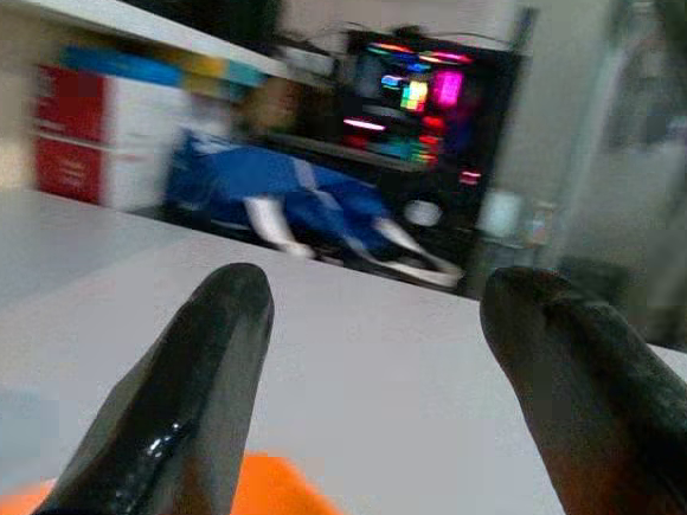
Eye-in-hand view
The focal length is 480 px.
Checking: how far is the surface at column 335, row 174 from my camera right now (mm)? 800 mm
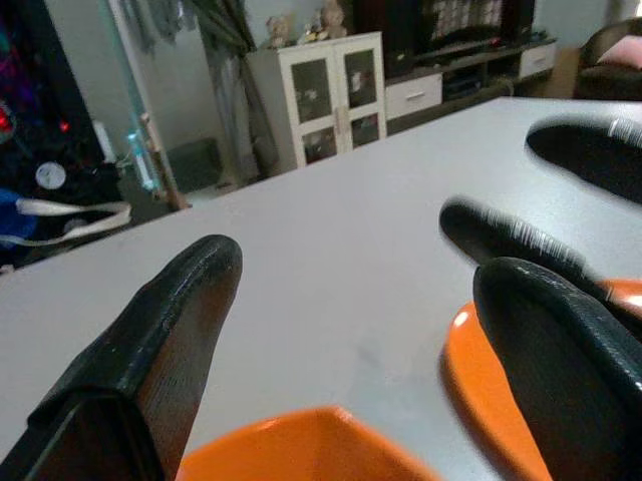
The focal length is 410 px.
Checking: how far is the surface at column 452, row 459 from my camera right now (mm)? 227 mm
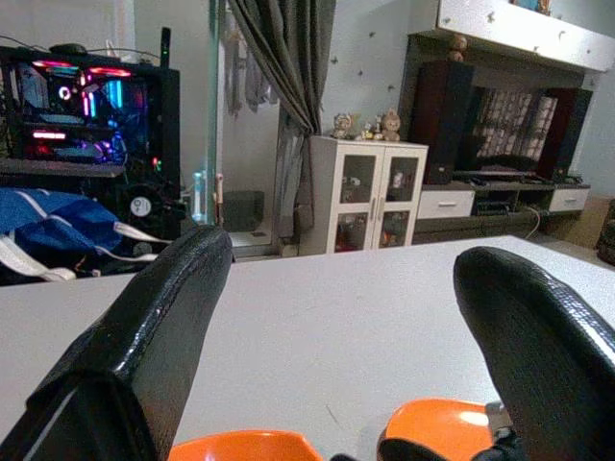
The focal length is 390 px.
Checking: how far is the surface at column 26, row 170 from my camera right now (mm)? 878 mm
